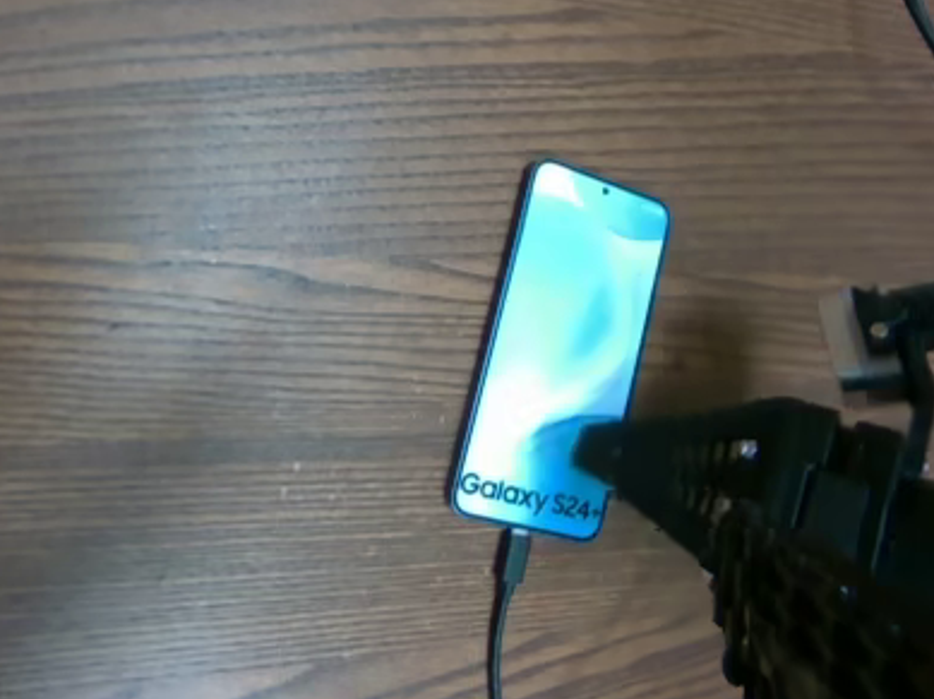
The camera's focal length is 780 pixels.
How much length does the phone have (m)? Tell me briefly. Approximately 0.156 meters.
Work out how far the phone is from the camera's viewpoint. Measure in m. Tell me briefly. Maybe 0.346 meters.
